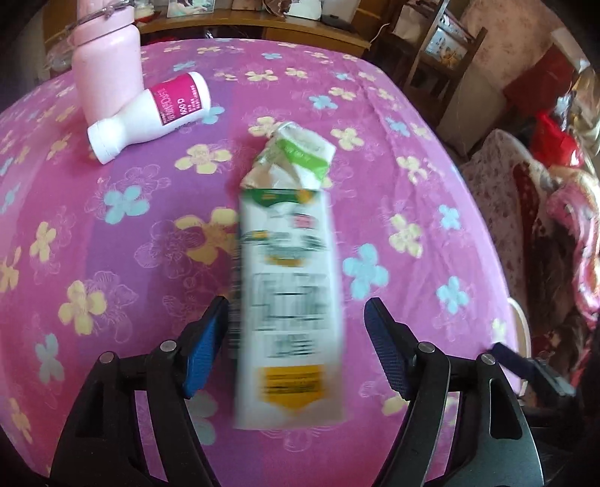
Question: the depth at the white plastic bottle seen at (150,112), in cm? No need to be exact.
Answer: 13 centimeters

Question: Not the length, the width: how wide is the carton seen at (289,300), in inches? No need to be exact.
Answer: 2 inches

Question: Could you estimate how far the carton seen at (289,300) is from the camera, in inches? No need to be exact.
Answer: 4 inches

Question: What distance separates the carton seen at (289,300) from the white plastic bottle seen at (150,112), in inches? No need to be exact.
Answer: 7 inches

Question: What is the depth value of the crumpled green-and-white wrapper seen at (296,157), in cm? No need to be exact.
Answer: 16 centimeters

